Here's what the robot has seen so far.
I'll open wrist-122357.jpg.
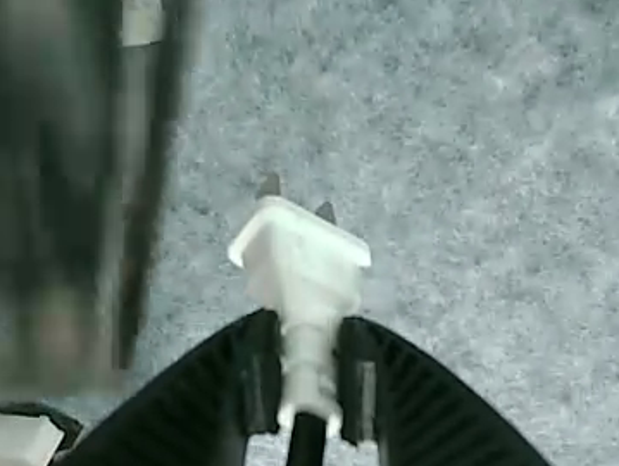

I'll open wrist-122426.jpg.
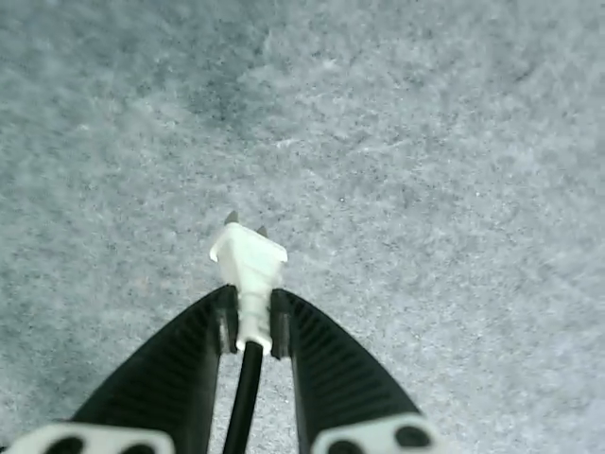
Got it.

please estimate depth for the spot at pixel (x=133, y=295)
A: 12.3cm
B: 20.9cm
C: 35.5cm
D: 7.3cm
B
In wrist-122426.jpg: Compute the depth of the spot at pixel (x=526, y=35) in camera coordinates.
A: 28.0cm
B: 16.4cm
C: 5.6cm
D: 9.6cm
B
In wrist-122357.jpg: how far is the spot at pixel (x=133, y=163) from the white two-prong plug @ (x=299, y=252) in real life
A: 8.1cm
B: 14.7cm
A
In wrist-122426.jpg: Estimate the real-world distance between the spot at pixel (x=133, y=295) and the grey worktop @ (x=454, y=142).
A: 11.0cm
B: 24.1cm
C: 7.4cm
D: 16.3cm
D
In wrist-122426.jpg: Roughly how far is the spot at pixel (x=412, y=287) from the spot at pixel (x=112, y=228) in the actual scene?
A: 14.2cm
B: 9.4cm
A
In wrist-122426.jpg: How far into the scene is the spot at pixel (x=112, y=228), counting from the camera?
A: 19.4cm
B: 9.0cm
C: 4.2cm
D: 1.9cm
A
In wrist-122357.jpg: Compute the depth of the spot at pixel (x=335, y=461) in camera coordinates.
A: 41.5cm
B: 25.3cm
B
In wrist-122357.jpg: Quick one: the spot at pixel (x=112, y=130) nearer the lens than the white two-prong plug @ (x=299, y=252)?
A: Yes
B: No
B
